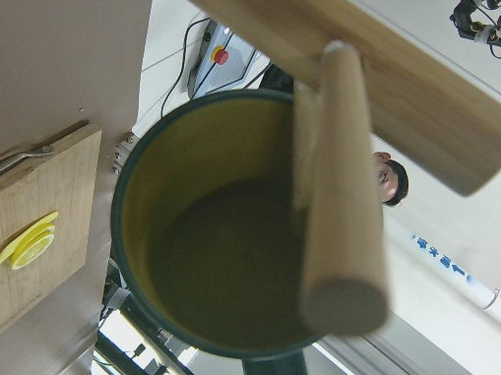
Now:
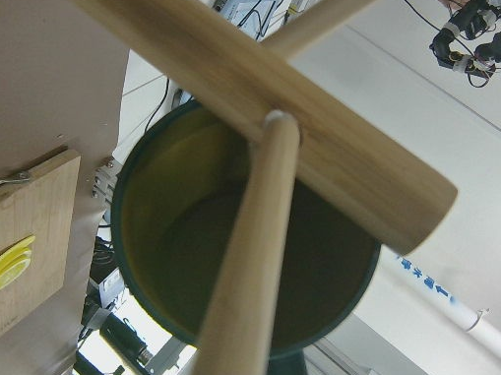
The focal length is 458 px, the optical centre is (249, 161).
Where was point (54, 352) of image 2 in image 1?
[77, 331]
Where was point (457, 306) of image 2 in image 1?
[473, 285]
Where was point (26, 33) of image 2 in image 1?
[47, 0]
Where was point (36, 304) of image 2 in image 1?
[60, 281]
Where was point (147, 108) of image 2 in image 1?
[163, 85]
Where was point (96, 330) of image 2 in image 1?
[117, 309]
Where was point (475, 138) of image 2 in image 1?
hidden
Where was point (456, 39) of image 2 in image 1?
[478, 9]
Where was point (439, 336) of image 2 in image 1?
[455, 314]
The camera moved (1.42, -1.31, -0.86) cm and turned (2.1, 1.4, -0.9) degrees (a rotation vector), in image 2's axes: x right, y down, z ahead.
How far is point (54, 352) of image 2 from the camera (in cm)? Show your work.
Match in image 1: (77, 331)
Lens distortion: small
Without the rotation = (77, 331) rotated by (-2.1, -1.4, 0.9) degrees = (59, 349)
Disparity in x = 59 − 54 = 5 px, too small to triangulate
Depth ≈ 101.7 cm
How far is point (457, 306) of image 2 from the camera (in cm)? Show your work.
Match in image 1: (473, 285)
Lens distortion: small
Without the rotation = (473, 285) rotated by (-2.1, -1.4, 0.9) degrees = (460, 305)
Disparity in x = 460 − 457 = 3 px, too small to triangulate
Depth ≈ 247.0 cm
